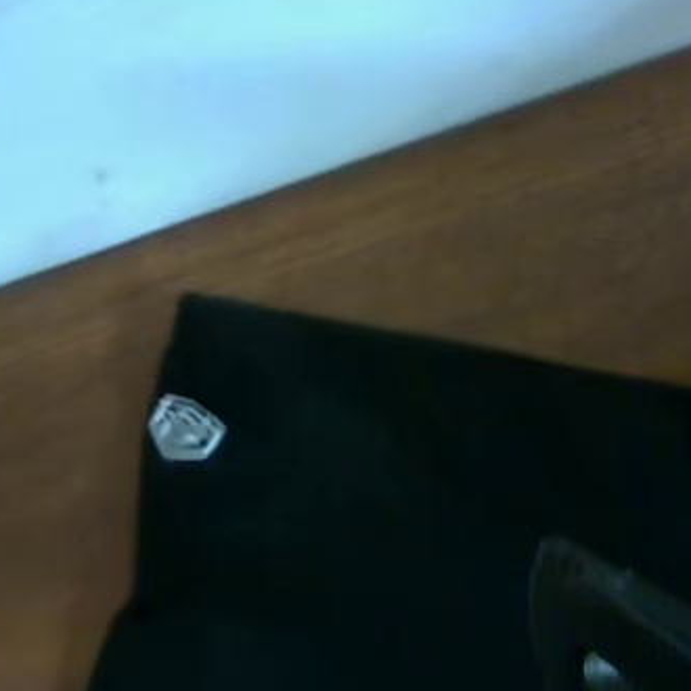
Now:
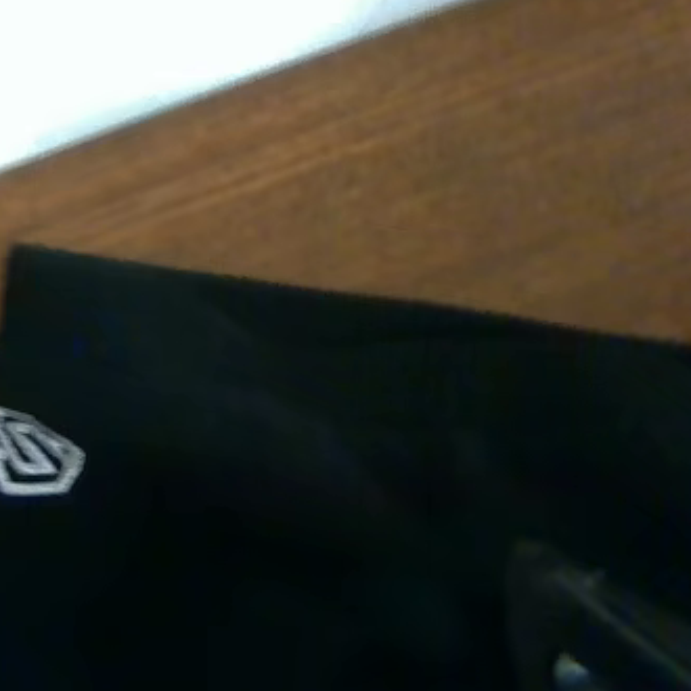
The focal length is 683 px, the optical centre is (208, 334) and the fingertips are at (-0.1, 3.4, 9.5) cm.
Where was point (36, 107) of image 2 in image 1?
[188, 194]
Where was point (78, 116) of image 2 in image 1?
[214, 197]
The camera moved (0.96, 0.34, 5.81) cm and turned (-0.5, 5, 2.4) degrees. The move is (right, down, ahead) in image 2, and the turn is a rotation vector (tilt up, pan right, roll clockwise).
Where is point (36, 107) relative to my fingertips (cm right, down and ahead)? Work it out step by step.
Match in image 1: (188, 194)
Lens distortion: small
With the camera's turn undone = (188, 194) rotated by (0.5, -5, -2.4) degrees = (122, 189)
Shift in x = 122 - 36 = 86 px
Pixels from centre = 122 - 208 = -86 px
Depth = (focal length × move right - pixels from centre × move ahead) / shift = (683 × 0.96 - (-86) × 5.81) / 86 = (655.68 - (-499.66)) / 86 = 1155.34 / 86 = 13.4 cm
Right of the camera = (x - centre x) × depth / focal length = (36 - 208) × 13.4 / 683 = -3.4 cm
Down from the camera = (y - centre y) × depth / focal length = (107 - 334) × 13.4 / 683 = -4.5 cm
From the fingertips = (right, down, depth) - fingertips = (-3.4, -4.5, 13.4) - (-0.1, 3.4, 9.5) = (-3.3, -7.9, 3.9) cm
If I closed now, would that point be between the fingertips? no
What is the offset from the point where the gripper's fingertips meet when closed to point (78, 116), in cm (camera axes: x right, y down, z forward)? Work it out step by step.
Match in image 1: (214, 197)
Lens distortion: small
With the camera's turn undone = (214, 197) rotated by (0.5, -5, -2.4) degrees = (148, 191)
Shift in y = 191 - 116 = 75 px
Pixels from centre = 191 - 334 = -143 px
Depth = (focal length × move down - pixels from centre × move ahead) / shift = (683 × 0.34 - (-143) × 5.81) / 75 = (232.22 - (-830.83)) / 75 = 1063.05 / 75 = 14.2 cm
Right of the camera = (x - centre x) × depth / focal length = (78 - 208) × 14.2 / 683 = -2.7 cm
Down from the camera = (y - centre y) × depth / focal length = (116 - 334) × 14.2 / 683 = -4.5 cm
From the fingertips = (right, down, depth) - fingertips = (-2.7, -4.5, 14.2) - (-0.1, 3.4, 9.5) = (-2.6, -7.9, 4.7) cm
If I closed now, would that point be between the fingertips? no
